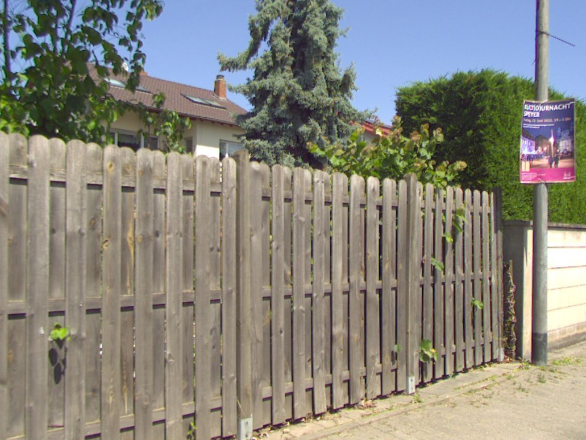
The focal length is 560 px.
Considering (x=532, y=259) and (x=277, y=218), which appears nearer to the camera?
(x=277, y=218)

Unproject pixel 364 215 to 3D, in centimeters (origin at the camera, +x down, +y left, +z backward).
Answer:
(-3, -59, -476)

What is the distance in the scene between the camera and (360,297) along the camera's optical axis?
4622 mm

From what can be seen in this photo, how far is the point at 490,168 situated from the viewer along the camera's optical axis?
317 inches

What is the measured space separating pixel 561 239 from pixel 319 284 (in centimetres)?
435

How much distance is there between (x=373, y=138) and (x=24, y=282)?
3.87 meters

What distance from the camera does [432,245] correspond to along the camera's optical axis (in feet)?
17.6

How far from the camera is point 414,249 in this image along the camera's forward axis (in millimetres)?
5122

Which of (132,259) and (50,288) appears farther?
(132,259)

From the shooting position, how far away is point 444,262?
18.4 ft

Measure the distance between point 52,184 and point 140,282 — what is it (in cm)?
74

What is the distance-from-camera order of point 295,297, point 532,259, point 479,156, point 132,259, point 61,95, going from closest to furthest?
point 132,259, point 61,95, point 295,297, point 532,259, point 479,156

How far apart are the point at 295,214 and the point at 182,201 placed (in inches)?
38.4

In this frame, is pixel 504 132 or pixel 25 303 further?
pixel 504 132

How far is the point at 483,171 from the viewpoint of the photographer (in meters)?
8.10

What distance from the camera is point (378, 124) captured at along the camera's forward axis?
18.9 ft

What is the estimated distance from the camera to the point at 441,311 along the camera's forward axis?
5.51m

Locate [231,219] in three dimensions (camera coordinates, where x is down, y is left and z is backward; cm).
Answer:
(0, 42, -377)

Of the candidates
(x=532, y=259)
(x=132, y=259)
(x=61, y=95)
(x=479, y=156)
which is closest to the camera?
(x=132, y=259)

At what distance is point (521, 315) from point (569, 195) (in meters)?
4.11

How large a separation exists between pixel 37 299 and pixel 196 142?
28.0 metres

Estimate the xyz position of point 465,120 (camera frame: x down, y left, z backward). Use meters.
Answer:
(-1.36, -2.44, -8.24)

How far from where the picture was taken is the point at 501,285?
6.46m
